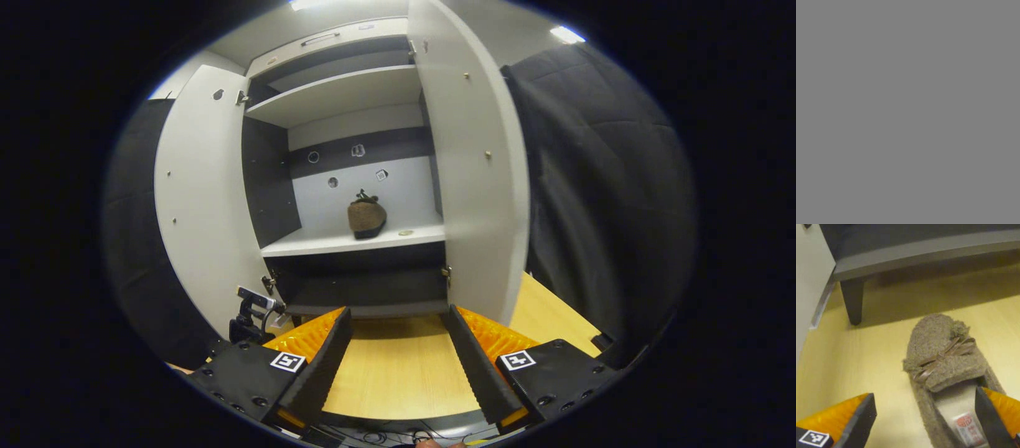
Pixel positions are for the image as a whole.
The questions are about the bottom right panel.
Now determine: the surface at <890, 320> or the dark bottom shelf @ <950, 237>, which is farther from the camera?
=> The surface at <890, 320>.
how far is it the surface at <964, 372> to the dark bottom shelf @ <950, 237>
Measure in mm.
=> 186 mm.
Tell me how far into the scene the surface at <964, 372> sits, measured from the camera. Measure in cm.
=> 16.5 cm.
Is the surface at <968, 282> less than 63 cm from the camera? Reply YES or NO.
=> YES.
